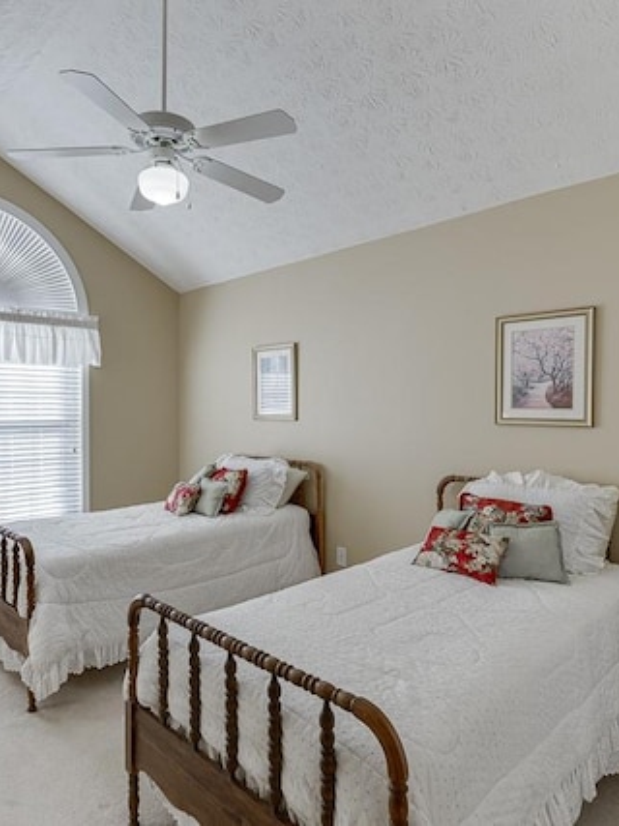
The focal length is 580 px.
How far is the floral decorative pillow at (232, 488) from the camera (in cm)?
423.4
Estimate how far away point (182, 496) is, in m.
4.16
